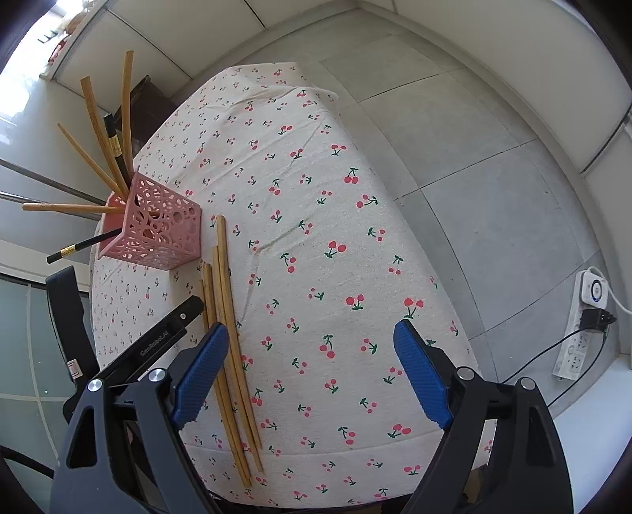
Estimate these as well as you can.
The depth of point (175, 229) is 22.6 centimeters.
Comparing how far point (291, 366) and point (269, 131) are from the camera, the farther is point (269, 131).
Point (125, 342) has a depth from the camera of 30.2 centimeters.
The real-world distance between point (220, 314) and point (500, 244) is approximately 47.0 centimeters.
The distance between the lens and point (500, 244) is 35.5 centimeters.
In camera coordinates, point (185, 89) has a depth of 83.0 centimeters.
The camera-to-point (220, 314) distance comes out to 22.2 centimeters.
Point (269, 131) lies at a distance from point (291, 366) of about 25.2 centimeters.
